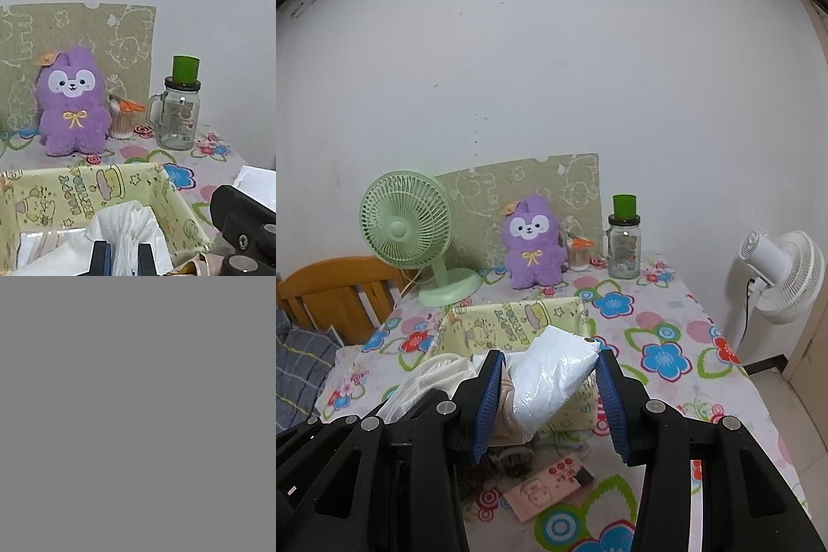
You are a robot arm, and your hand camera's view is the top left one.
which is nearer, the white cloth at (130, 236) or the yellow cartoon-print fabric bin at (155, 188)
The white cloth.
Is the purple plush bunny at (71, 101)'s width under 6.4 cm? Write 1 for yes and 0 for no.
0
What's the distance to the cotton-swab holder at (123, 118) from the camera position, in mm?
Around 633 mm.
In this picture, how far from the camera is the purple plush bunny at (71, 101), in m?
Around 0.56 m.
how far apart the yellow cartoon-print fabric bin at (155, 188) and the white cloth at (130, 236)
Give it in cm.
Around 26 cm.
